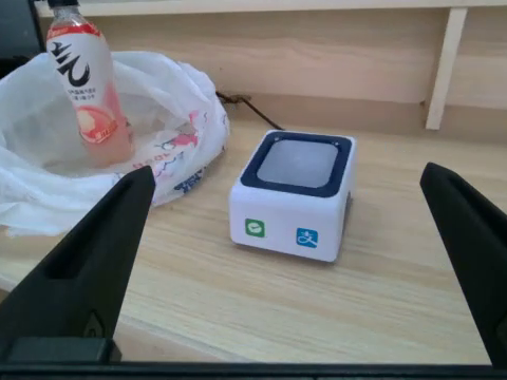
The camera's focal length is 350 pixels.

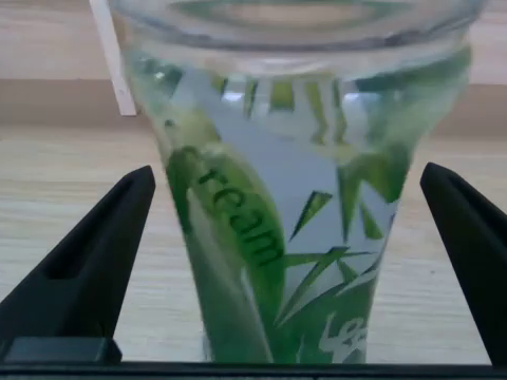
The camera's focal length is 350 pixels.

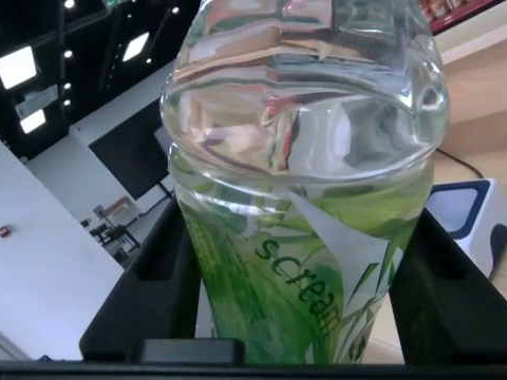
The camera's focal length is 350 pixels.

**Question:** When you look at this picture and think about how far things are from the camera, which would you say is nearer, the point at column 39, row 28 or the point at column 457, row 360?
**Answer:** point at column 457, row 360

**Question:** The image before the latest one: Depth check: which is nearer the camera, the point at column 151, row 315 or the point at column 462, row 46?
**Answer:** point at column 151, row 315

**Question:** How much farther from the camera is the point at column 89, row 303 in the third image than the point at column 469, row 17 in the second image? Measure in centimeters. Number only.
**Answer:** 288.5

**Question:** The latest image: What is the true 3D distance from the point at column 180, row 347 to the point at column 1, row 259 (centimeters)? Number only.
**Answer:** 371.8

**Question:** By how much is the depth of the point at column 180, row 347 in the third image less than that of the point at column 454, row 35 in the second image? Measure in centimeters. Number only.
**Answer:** 32.2

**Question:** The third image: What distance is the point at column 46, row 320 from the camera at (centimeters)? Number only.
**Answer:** 309.6

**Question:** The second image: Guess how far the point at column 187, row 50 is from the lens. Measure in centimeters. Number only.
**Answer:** 43.0

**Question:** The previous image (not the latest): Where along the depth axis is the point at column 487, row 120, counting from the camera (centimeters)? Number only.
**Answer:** 34.1

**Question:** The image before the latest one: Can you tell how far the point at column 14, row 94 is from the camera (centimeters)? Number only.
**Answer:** 46.8

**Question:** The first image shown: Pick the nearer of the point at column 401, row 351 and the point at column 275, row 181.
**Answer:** point at column 401, row 351

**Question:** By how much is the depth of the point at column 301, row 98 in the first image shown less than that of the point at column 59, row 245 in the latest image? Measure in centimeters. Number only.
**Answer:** 260.1

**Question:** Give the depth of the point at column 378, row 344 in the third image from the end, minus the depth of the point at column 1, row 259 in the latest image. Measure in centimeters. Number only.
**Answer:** -280.3

